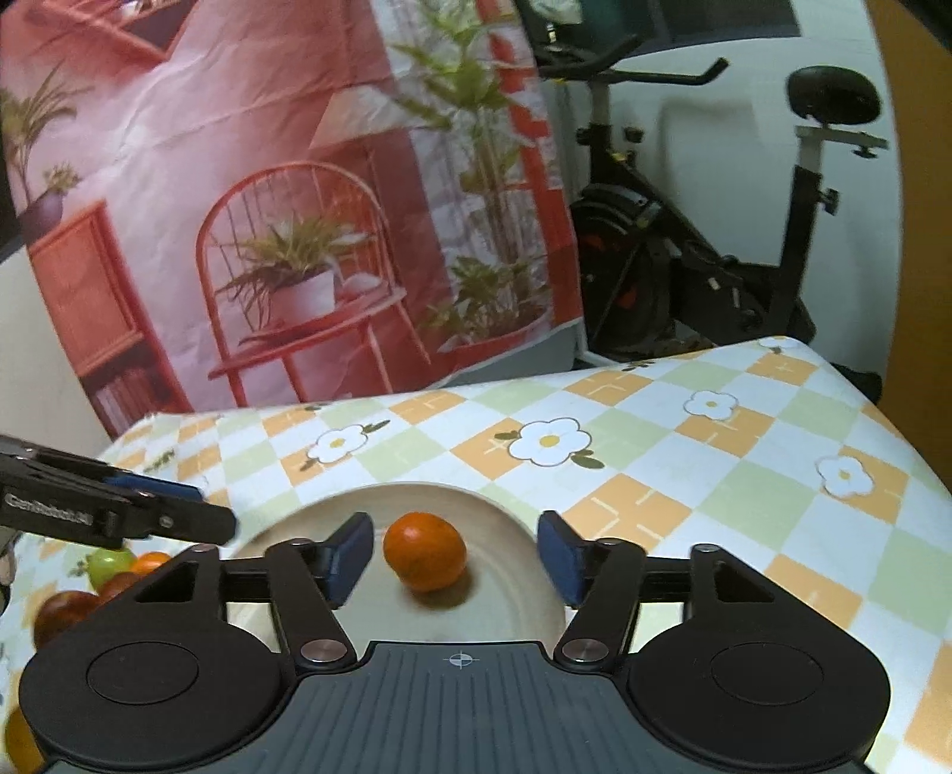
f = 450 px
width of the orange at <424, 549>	3.4 centimetres.
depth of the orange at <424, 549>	19.3 centimetres.
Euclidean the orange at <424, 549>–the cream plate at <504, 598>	4.2 centimetres.
